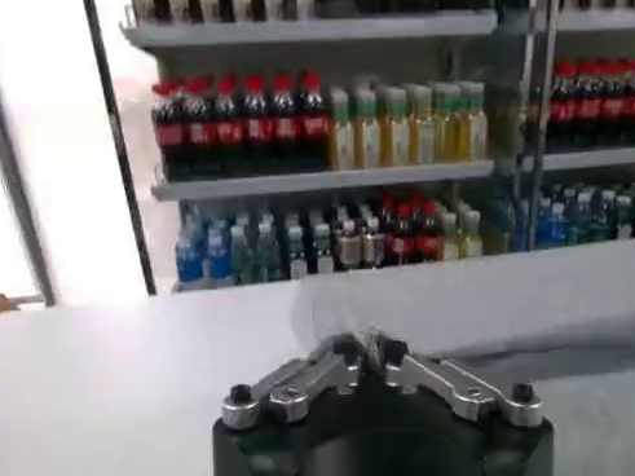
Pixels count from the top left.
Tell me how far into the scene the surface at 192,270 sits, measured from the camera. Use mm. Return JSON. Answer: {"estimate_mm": 1156}
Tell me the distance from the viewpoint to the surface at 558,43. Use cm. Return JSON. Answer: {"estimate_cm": 136.0}
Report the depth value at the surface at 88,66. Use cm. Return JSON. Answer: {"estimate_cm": 155.3}
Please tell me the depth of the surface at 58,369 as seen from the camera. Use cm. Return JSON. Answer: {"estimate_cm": 26.8}
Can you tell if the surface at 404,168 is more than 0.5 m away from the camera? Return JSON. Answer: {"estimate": true}
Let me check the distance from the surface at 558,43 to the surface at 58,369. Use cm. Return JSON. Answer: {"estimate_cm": 161.8}
